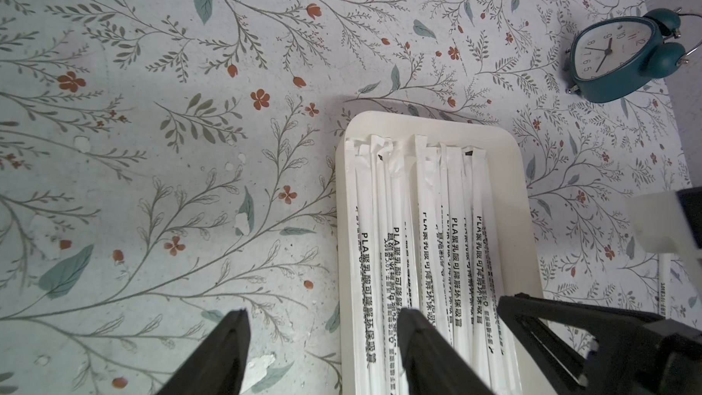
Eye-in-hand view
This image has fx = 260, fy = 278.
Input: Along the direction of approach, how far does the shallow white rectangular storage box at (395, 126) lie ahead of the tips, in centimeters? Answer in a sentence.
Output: Moving straight along its axis, the tool tip reaches the level of the shallow white rectangular storage box at (395, 126) after 14.9 cm.
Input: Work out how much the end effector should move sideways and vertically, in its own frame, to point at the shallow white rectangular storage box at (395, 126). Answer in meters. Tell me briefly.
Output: Shift 0.052 m to the right and 0.026 m up.
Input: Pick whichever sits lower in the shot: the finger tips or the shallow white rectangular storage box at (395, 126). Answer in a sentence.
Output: The finger tips are lower in the shot.
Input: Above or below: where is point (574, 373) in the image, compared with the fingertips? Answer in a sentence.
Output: In the image, point (574, 373) is below the fingertips.
